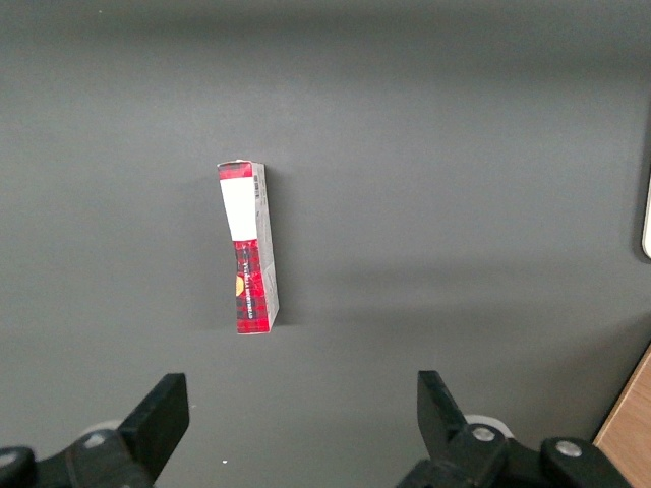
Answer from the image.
In the real scene, pixel [471, 176] and pixel [593, 382] are separated by 37 cm, point to point.
The picture puts pixel [598, 22] at a depth of 49 cm.
From pixel [602, 16] to pixel [406, 281] it is 41 cm.
In this photo, of pixel [602, 16] and pixel [595, 390], the more distant one is pixel [595, 390].
Straight-line distance, pixel [595, 390] to pixel [636, 371]: 6 cm.
